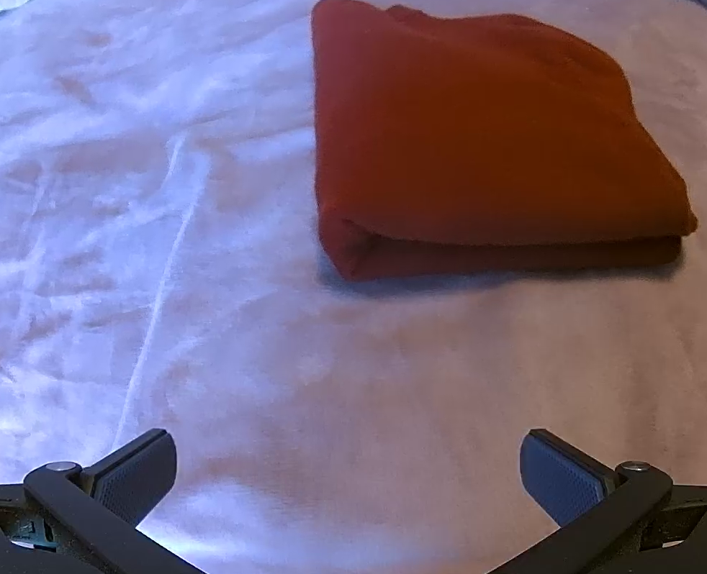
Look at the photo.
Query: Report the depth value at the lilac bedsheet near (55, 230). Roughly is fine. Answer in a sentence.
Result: Its depth is about 33 cm.
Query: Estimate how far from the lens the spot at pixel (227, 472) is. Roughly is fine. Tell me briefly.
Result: Around 24 cm.
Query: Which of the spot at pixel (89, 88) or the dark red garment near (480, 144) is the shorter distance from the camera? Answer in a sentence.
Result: The nearer one is the dark red garment near (480, 144).
